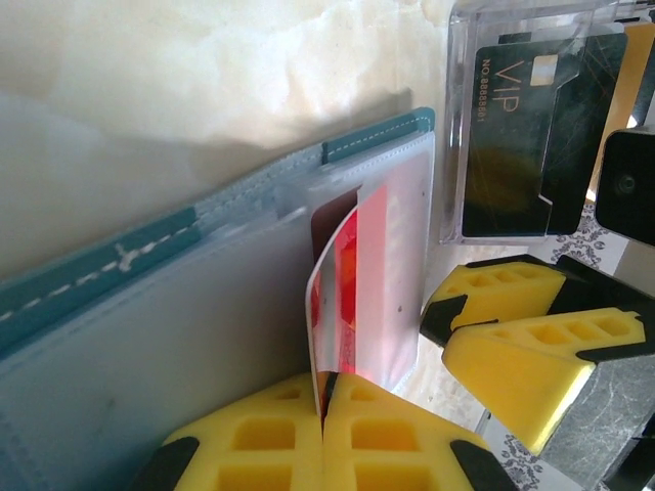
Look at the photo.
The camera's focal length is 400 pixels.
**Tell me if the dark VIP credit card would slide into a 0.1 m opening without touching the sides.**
yes

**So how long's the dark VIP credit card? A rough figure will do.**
Probably 0.09 m.

